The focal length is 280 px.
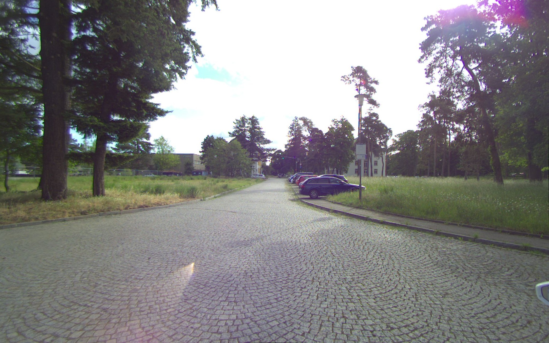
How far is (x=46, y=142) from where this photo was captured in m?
10.5

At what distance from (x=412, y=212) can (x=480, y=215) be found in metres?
2.13

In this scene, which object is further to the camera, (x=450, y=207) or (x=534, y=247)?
(x=450, y=207)

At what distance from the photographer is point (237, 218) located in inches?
374

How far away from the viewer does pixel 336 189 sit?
18.9m

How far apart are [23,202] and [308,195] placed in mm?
15134

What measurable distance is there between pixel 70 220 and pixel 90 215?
3.53ft

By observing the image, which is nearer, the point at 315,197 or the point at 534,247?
the point at 534,247

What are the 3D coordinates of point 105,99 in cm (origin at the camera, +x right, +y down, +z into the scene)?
(-758, -316, 1245)

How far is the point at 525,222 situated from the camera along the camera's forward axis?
314 inches

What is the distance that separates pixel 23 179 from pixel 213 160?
46402 mm

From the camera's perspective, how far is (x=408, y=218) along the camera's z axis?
10.1m

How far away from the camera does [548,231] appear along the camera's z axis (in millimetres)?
7323

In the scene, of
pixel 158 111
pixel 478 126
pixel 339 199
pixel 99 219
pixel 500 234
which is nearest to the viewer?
pixel 500 234

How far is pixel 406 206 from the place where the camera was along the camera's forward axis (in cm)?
1119

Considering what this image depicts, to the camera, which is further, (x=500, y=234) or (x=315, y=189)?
(x=315, y=189)

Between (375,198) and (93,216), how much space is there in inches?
455

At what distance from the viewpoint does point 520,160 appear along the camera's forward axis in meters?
33.7

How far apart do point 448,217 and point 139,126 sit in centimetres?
1230

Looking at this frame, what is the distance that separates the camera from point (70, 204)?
10.5 metres

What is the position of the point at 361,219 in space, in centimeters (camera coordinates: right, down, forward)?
(311, 161, 1029)

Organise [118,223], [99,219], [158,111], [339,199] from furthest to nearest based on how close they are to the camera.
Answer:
[339,199] → [158,111] → [99,219] → [118,223]

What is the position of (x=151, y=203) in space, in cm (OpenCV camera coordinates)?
(-596, 137, 1343)
